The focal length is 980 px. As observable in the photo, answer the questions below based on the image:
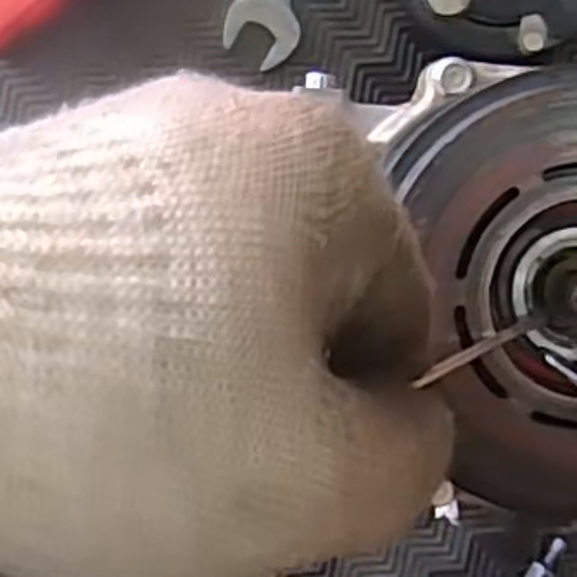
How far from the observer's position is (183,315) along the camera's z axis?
14.9 cm

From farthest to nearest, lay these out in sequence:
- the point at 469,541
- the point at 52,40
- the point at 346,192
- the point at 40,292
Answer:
the point at 469,541, the point at 52,40, the point at 346,192, the point at 40,292

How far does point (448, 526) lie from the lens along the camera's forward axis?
1.515ft

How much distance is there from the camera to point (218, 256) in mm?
153

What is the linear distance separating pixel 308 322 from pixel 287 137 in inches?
1.27

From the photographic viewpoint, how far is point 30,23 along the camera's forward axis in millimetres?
400

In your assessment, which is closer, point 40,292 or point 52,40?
point 40,292

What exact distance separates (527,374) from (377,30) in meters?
0.23

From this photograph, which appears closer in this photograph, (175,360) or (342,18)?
(175,360)

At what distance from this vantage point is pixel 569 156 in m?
0.25

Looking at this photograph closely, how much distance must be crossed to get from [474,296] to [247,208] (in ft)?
0.35

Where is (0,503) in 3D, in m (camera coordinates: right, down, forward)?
(-0.041, 0.031, 0.143)

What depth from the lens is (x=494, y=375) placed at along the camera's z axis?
0.839 ft

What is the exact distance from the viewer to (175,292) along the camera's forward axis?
149mm

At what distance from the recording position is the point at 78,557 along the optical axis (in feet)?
0.49

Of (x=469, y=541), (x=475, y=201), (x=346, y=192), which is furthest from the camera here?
(x=469, y=541)

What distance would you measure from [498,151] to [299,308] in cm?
10.3

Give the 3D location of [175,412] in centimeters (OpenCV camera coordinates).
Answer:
(-1.7, 1.8, 14.7)

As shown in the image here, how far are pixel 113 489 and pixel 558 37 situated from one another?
0.34 m

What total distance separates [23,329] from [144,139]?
4.2 cm

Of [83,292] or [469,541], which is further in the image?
[469,541]

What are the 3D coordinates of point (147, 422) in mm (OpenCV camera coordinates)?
(-21, 19, 146)

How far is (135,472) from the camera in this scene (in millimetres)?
145
